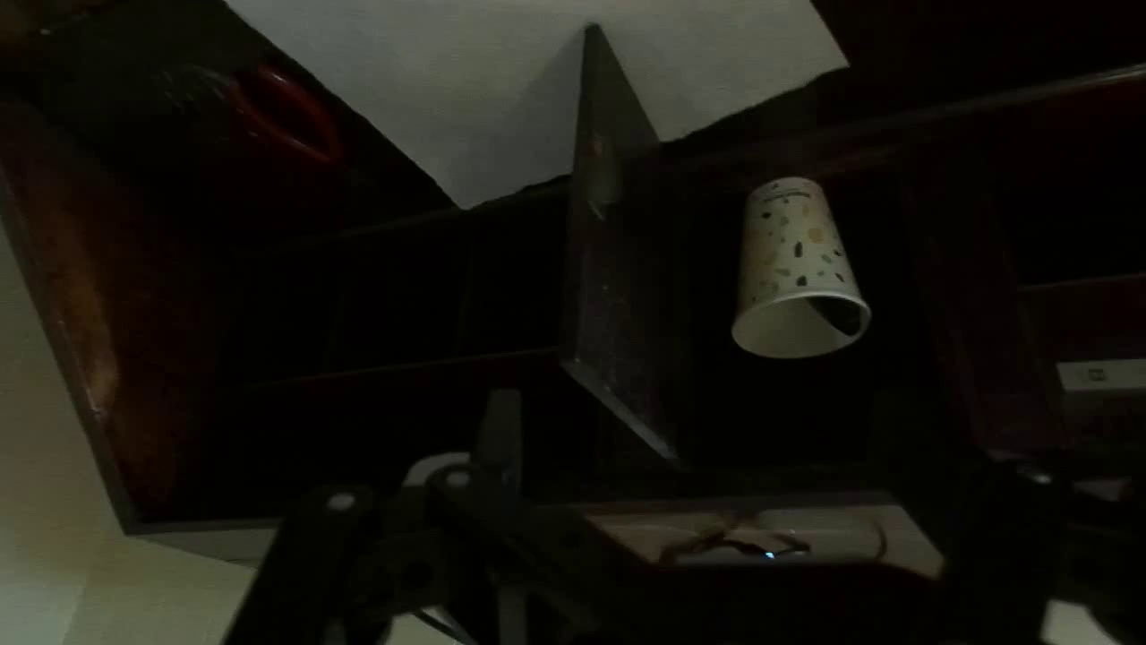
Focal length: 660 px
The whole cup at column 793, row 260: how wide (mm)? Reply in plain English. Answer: Measured across, the whole cup at column 793, row 260 comes to 74 mm.
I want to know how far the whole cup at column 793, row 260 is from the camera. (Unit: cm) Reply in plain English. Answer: From the lens, the whole cup at column 793, row 260 is about 43.0 cm away.
